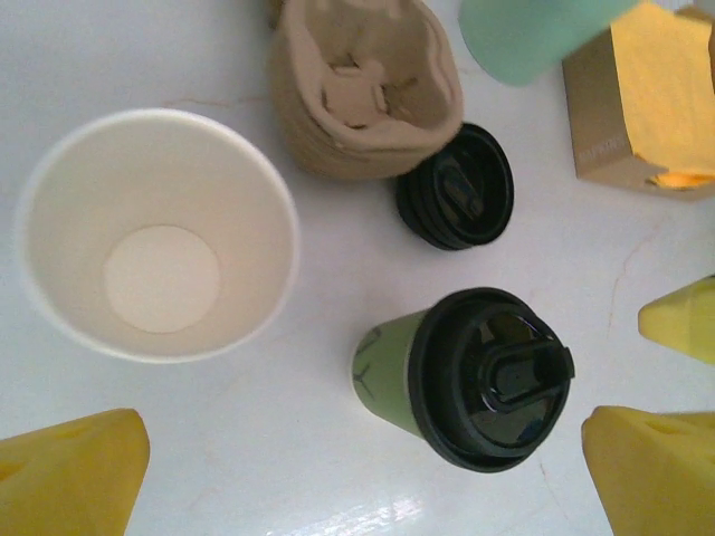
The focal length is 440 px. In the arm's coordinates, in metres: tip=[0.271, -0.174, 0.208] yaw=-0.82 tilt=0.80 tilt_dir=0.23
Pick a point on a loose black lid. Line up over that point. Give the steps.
Loose black lid: pixel (456, 188)
Where the gripper would land: (218, 391)
Gap right in the image ≈ 0.159 m
Gap up in the image ≈ 0.146 m
Image right, in the arm's axes = (cos(yaw), sin(yaw)) = (cos(-0.82), sin(-0.82)) = (0.682, -0.731)
Image up, in the arm's axes = (-sin(yaw), cos(yaw)) = (0.731, 0.682)
Move = gap right × image right + gap up × image up = 0.159 × (0.682, -0.731) + 0.146 × (0.731, 0.682) = (0.215, -0.017) m
Target = tip + move = (0.271, -0.174) + (0.215, -0.017) = (0.486, -0.191) m
Length of the move = √(0.215² + (-0.017)²) = 0.216 m
Lined up before moving (within 0.02 m)? 0.216 ≥ 0.02, so no
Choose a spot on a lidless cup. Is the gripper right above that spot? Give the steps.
Lidless cup: pixel (156, 235)
Where the gripper would land: (218, 391)
Gap right in the image ≈ -0.042 m
Gap up in the image ≈ 0.087 m
Image right, in the arm's axes = (cos(yaw), sin(yaw)) = (cos(-0.82), sin(-0.82)) = (0.682, -0.731)
Image up, in the arm's axes = (-sin(yaw), cos(yaw)) = (0.731, 0.682)
Move = gap right × image right + gap up × image up = -0.042 × (0.682, -0.731) + 0.087 × (0.731, 0.682) = (0.035, 0.090) m
Target = tip + move = (0.271, -0.174) + (0.035, 0.090) = (0.306, -0.084) m
Length of the move = √(0.035² + 0.090²) = 0.097 m
Lined up (within 0.02 m)? 0.097 ≥ 0.02, so no
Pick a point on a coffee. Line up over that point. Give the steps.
Coffee: pixel (469, 374)
Where the gripper would land: (218, 391)
Gap right in the image ≈ 0.089 m
Gap up in the image ≈ 0.011 m
Image right, in the arm's axes = (cos(yaw), sin(yaw)) = (cos(-0.82), sin(-0.82)) = (0.682, -0.731)
Image up, in the arm's axes = (-sin(yaw), cos(yaw)) = (0.731, 0.682)
Move = gap right × image right + gap up × image up = 0.089 × (0.682, -0.731) + 0.011 × (0.731, 0.682) = (0.069, -0.058) m
Target = tip + move = (0.271, -0.174) + (0.069, -0.058) = (0.340, -0.232) m
Length of the move = √(0.069² + (-0.058)²) = 0.090 m
Lined up before moving (within 0.02 m)? 0.090 ≥ 0.02, so no
